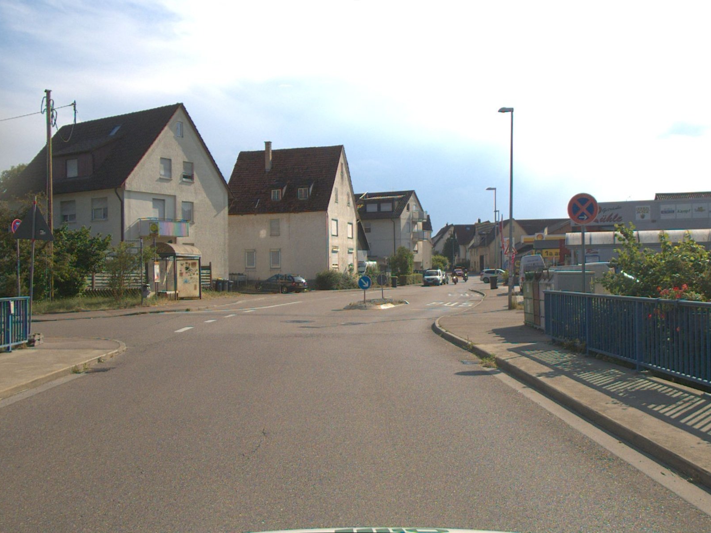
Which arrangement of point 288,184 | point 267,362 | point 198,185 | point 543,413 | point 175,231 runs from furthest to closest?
1. point 288,184
2. point 198,185
3. point 175,231
4. point 267,362
5. point 543,413

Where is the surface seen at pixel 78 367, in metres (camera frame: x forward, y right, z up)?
(11.95, -4.61, -1.61)

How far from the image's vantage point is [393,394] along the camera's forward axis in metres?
8.68

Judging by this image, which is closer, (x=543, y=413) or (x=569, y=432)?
(x=569, y=432)

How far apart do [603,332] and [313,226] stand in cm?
5246

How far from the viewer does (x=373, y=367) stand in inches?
429

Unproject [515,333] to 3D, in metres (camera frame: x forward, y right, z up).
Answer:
(15.84, 3.52, -1.41)

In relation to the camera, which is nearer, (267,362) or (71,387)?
(71,387)

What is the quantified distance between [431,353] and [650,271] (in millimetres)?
3960

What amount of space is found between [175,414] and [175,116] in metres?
42.6

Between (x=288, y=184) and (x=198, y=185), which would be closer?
(x=198, y=185)

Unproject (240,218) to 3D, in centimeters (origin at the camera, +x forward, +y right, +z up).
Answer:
(6501, -1042, 412)

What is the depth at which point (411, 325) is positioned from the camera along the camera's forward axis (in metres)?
20.7

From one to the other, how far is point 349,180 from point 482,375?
199 feet

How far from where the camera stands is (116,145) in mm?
47781

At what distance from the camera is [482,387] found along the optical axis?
9.27 m

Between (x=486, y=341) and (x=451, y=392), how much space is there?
17.6 feet

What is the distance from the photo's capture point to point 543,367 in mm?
10204

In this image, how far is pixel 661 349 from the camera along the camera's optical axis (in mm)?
9418

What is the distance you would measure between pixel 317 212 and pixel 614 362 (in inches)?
2101

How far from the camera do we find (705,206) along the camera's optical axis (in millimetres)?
36150

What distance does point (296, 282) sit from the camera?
5712 centimetres

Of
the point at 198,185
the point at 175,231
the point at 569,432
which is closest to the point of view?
the point at 569,432
